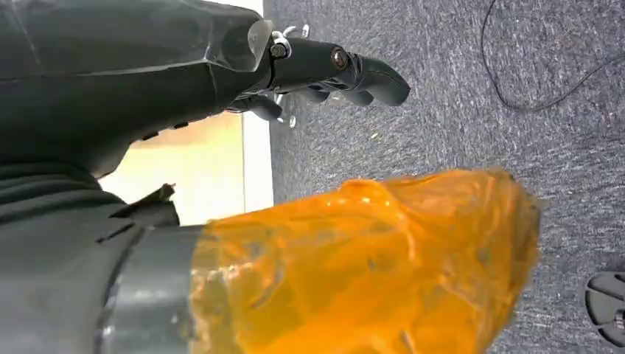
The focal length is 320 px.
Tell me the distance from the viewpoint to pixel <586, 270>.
431 millimetres.
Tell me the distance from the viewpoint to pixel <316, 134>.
1028 millimetres.
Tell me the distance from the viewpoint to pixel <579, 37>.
439 millimetres.
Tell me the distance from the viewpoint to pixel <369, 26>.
817 millimetres.
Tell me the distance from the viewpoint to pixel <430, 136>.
652 millimetres.
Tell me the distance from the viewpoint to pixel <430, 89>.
652 millimetres.
